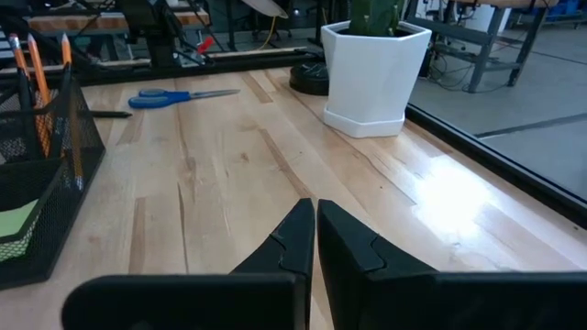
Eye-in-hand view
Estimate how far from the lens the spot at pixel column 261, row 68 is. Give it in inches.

~27.9 in

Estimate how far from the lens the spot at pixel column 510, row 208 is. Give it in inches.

~11.8 in

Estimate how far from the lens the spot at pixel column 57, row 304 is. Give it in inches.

~8.3 in

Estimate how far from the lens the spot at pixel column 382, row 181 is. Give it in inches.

~13.4 in

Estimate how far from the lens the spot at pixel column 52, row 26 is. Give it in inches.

~51.6 in

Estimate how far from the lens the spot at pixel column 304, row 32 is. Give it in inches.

~181.8 in

